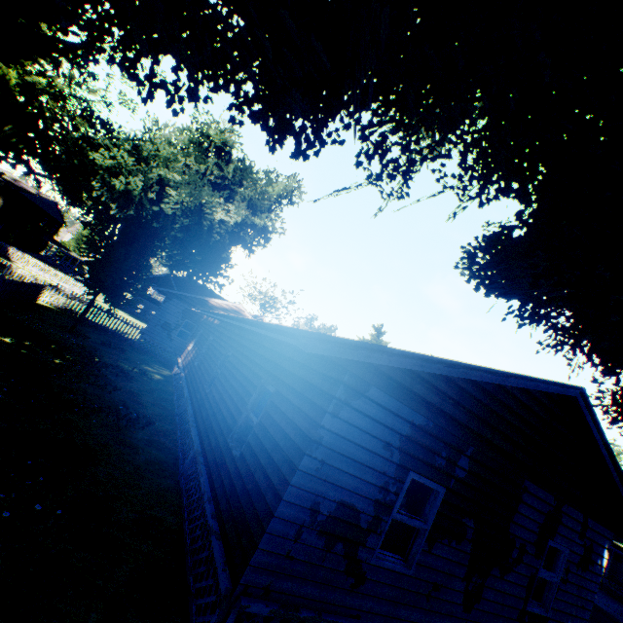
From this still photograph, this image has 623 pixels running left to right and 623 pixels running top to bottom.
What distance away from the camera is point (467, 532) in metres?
6.17

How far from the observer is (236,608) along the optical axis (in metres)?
4.26

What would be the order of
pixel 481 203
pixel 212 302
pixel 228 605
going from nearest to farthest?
pixel 228 605, pixel 481 203, pixel 212 302

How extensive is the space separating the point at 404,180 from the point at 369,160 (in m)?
2.06

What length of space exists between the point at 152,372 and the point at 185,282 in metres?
45.9

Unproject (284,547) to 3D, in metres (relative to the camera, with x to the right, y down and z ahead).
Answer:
(-0.39, 3.44, 4.54)

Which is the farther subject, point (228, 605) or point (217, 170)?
point (217, 170)

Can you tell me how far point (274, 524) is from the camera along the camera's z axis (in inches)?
175

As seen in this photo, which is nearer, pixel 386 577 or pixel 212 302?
pixel 386 577

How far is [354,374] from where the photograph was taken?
495cm

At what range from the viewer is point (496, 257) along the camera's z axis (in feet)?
65.0

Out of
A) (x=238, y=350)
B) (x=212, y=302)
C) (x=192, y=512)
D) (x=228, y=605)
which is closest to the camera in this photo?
(x=228, y=605)

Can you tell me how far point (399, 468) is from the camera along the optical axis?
5395 mm

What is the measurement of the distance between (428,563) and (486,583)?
1.90 meters

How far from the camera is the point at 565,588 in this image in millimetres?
7727

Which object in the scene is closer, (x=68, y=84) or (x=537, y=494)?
(x=537, y=494)

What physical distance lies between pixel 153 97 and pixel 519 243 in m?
12.9

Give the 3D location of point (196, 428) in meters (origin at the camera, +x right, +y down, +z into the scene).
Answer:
(-3.60, 3.66, 9.71)

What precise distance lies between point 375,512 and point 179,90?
7910 millimetres

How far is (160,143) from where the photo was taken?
37625mm

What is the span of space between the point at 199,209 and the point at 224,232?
16.2ft

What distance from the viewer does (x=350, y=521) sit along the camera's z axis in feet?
16.4

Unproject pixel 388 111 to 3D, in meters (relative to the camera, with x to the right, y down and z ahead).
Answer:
(2.15, -5.55, 8.64)
